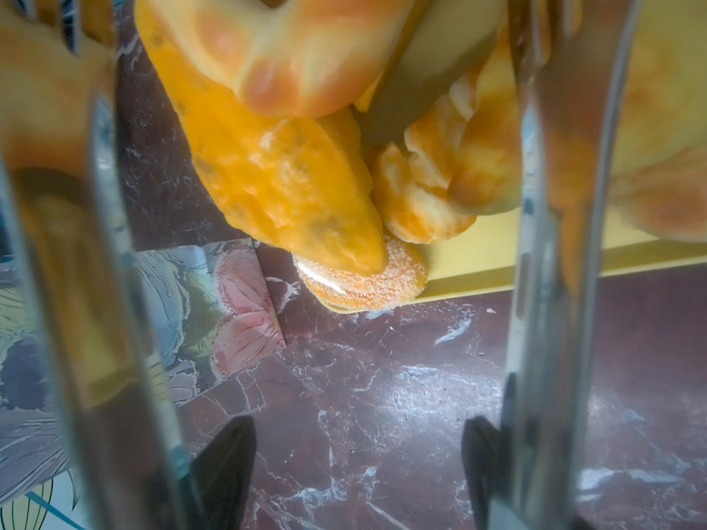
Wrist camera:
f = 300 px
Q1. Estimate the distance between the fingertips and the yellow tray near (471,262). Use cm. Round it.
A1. 13 cm.

